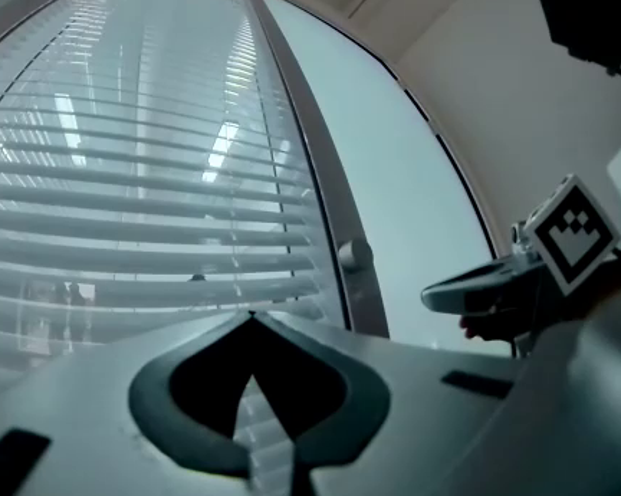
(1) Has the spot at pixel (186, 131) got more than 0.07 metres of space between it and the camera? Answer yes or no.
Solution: Yes
